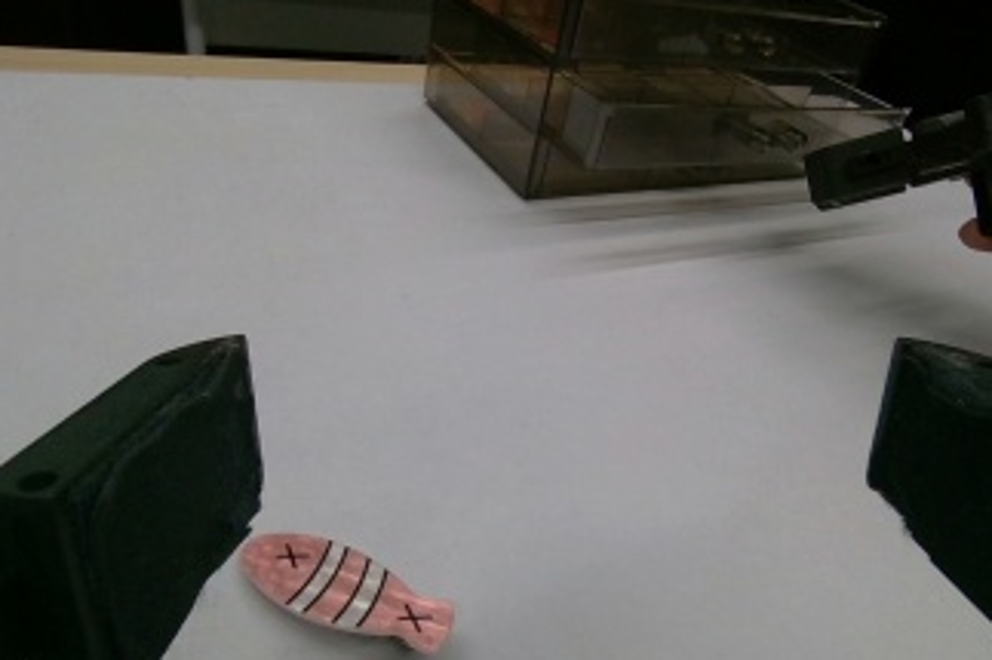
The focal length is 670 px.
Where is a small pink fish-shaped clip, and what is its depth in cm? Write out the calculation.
Pixel: (311, 572)
Edges: (333, 628), (358, 553)
Span in the image = sqrt((358 - 333)^2 + (628 - 553)^2) = 79 px
Physical span: about 1.9 cm
Depth = focal length * physical span / span in the image = 670 * 1.9 / 79 = 16.1 cm
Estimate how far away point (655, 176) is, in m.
0.385
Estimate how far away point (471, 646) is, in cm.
15.9
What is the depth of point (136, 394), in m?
0.076
